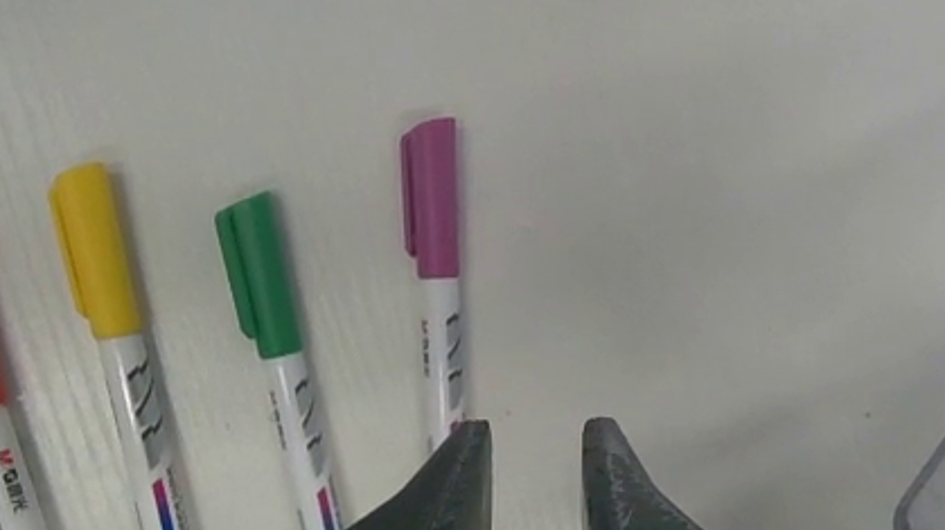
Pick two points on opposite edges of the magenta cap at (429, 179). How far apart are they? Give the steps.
Real size ≈ 4.0 cm
Opposite edges: (428, 120), (432, 276)
Apparent size = sqrt((432 - 428)^2 + (276 - 120)^2) = 156 px
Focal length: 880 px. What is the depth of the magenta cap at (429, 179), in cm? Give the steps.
Distance = focal length * real size / apparent size = 880 * 4.0 / 156 = 22.6 cm
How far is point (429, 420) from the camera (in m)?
0.231
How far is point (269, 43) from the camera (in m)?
0.224
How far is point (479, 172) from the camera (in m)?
0.238
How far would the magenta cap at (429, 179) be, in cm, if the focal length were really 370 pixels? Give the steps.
Distance = focal length * real size / apparent size = 370 * 4.0 / 156 = 9.5 cm
